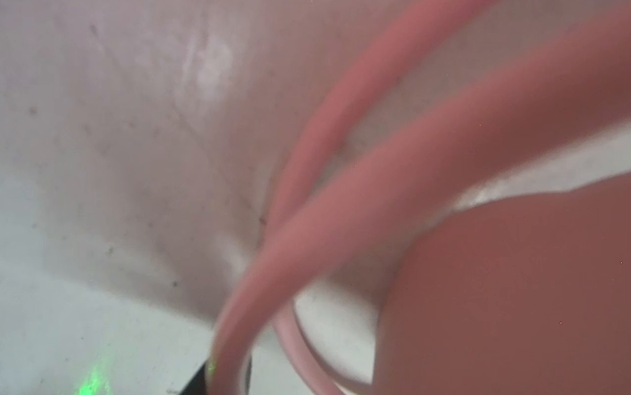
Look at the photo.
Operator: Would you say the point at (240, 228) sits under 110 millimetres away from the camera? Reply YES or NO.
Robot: YES
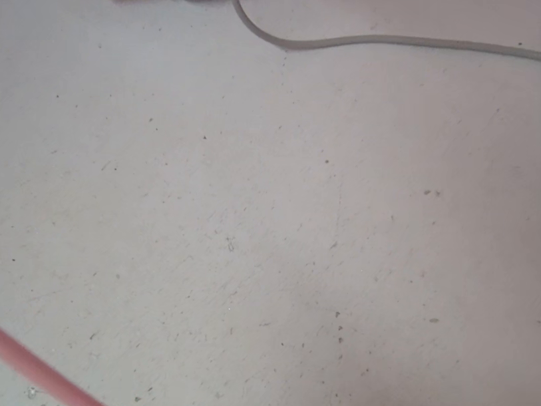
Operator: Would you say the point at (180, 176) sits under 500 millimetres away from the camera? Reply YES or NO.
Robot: YES
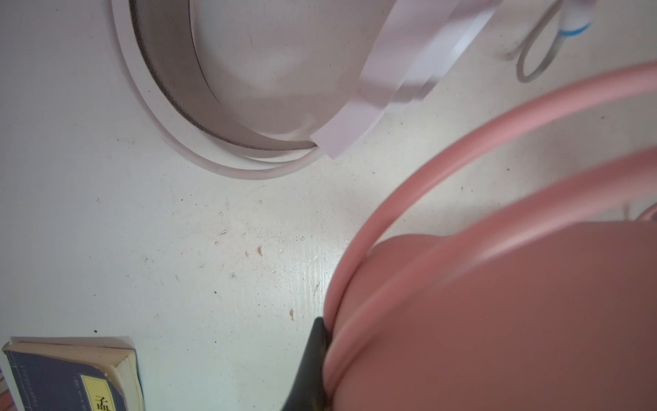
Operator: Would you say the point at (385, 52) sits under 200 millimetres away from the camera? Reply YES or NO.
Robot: YES
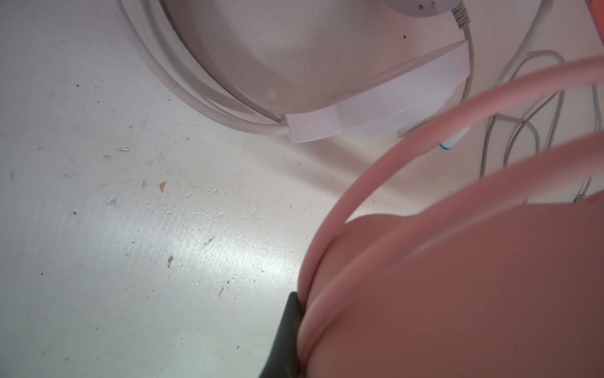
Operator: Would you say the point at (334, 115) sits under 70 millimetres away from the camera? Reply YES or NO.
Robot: NO
